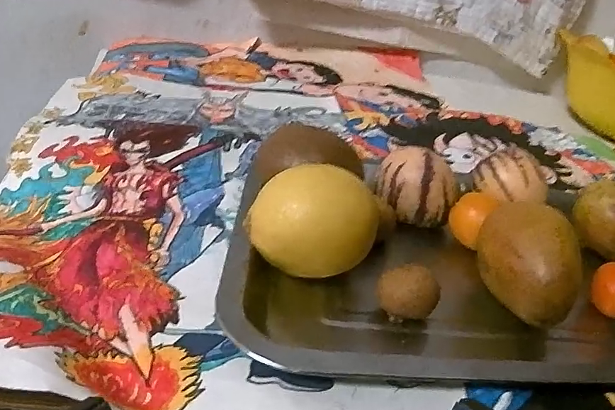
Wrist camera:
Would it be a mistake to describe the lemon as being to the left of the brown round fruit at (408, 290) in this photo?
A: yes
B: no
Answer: B
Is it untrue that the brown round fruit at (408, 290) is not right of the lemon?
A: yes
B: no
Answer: A
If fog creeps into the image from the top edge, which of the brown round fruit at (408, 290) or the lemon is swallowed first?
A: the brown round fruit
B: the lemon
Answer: B
